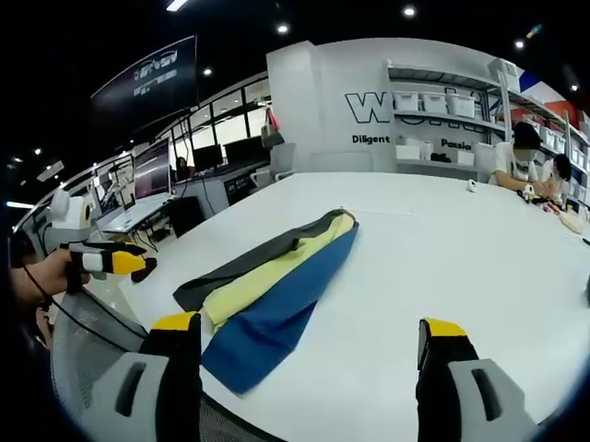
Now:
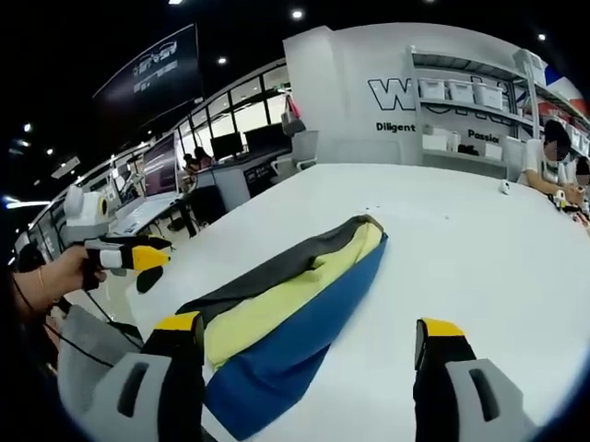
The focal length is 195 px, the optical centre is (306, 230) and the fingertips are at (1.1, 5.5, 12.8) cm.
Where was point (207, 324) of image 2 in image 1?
[206, 297]
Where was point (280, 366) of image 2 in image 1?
[276, 320]
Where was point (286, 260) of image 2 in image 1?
[272, 245]
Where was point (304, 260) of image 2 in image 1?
[289, 242]
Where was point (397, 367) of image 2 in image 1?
[376, 329]
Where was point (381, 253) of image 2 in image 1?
[353, 236]
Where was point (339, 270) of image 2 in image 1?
[317, 247]
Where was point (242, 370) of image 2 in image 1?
[241, 326]
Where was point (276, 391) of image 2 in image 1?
[273, 342]
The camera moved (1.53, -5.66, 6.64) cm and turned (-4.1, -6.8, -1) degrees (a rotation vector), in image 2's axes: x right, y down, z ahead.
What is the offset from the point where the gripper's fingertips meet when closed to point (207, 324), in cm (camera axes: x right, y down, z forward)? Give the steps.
Match in image 1: (206, 297)
Lens distortion: too large to triangulate
Estimated depth: about 26.1 cm
Right of the camera: about -16.1 cm
Down from the camera: about 15.4 cm
Offset = (right, down, depth) - fingertips = (-16.1, 15.4, 26.1) - (1.1, 5.5, 12.8) = (-17.2, 9.9, 13.3) cm
Between the fingers? no
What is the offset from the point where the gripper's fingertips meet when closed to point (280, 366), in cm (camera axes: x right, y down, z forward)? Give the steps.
Match in image 1: (276, 320)
Lens distortion: too large to triangulate
Estimated depth: about 18.5 cm
Right of the camera: about -3.0 cm
Down from the camera: about 15.9 cm
Offset = (right, down, depth) - fingertips = (-3.0, 15.9, 18.5) - (1.1, 5.5, 12.8) = (-4.1, 10.4, 5.7) cm
Between the fingers? no
